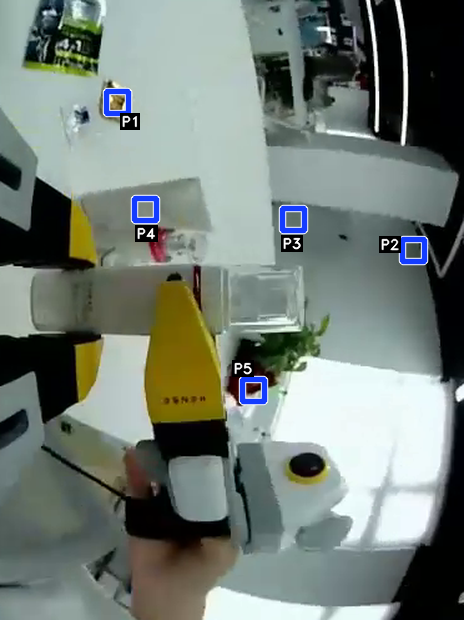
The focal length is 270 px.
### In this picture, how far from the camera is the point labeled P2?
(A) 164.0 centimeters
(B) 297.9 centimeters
B

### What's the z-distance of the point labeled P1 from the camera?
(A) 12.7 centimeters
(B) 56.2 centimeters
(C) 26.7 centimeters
C

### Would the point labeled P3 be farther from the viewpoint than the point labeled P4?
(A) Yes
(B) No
A

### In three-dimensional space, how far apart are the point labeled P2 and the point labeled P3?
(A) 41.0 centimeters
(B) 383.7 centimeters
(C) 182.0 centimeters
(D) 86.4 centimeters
C

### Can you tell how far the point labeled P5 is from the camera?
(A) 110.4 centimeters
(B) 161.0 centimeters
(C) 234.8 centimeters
A

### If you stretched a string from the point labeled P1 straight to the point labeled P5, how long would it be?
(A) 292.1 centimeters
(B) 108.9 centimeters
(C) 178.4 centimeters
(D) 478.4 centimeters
B

